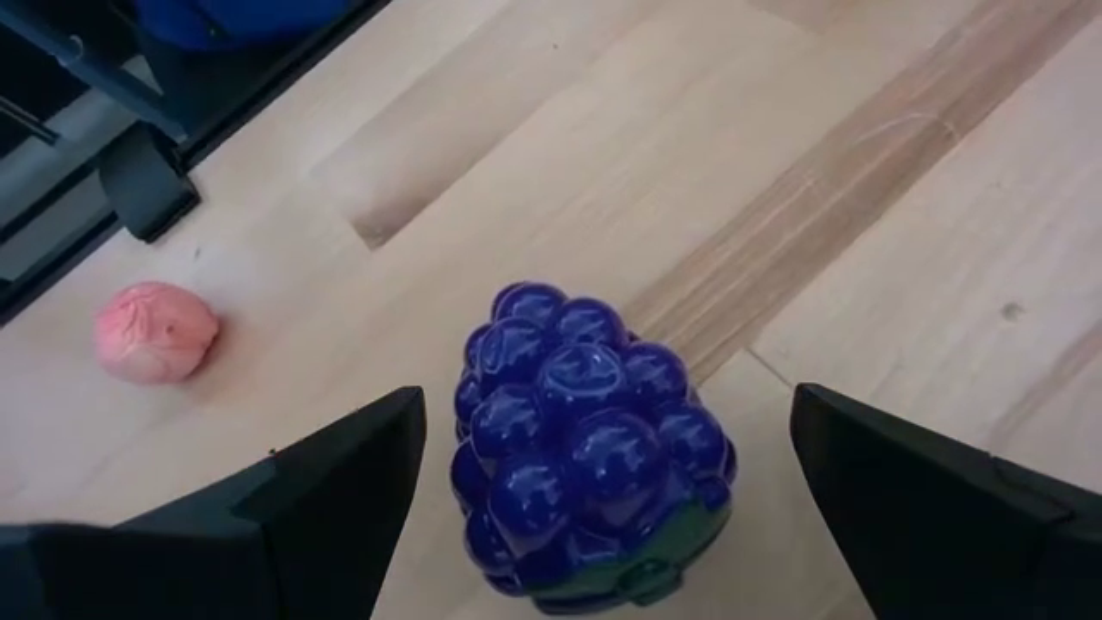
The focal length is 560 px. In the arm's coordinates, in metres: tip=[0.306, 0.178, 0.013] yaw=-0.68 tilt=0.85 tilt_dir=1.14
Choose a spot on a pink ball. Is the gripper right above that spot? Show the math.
Pink ball: pixel (155, 324)
Where the gripper would land: (606, 407)
Gap right in the picture ≈ -0.122 m
Gap up in the picture ≈ 0.031 m
Picture right, in the arm's axes = (cos(yaw), sin(yaw)) = (cos(-0.68), sin(-0.68)) = (0.778, -0.629)
Picture up, in the arm's axes = (-sin(yaw), cos(yaw)) = (0.629, 0.778)
Move = gap right * picture right + gap up * picture up = -0.122 * (0.778, -0.629) + 0.031 * (0.629, 0.778) = (-0.075, 0.101) m
Goal = tip + move = (0.306, 0.178) + (-0.075, 0.101) = (0.231, 0.279) m
Length of the move = sqrt((-0.075)^2 + 0.101^2) = 0.126 m
Lined up (within 0.02 m)? 0.126 >= 0.02, so no
